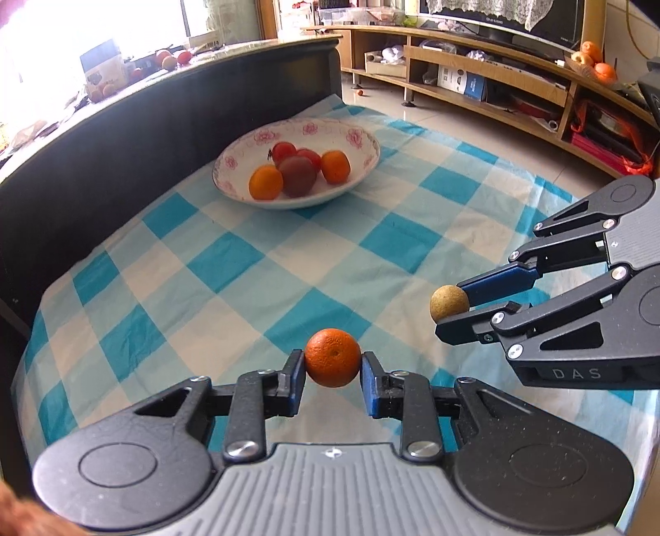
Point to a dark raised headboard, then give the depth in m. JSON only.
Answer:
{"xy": [124, 136], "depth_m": 0.265}

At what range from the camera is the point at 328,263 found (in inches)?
10.04

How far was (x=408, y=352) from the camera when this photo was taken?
202 millimetres

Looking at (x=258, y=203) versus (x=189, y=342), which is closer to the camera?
(x=189, y=342)

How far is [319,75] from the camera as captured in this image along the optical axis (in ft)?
1.308

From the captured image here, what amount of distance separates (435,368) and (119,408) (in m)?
0.233

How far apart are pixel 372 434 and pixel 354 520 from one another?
13.9 cm

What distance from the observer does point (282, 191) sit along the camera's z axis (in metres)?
0.292

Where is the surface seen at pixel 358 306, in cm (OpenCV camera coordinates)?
(1.9, 1.5, 22.8)

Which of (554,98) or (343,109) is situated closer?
(343,109)

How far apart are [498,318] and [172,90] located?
0.392 metres

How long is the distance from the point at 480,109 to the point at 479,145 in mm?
154

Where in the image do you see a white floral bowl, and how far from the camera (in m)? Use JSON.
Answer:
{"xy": [355, 142], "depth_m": 0.338}

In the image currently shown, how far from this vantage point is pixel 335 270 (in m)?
0.250

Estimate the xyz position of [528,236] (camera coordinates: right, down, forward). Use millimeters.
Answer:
(195, -50, 258)

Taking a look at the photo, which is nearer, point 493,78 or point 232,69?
point 232,69

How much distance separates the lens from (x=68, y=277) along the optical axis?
0.849 ft

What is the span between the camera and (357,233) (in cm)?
27.4

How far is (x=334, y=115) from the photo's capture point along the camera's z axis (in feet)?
1.364
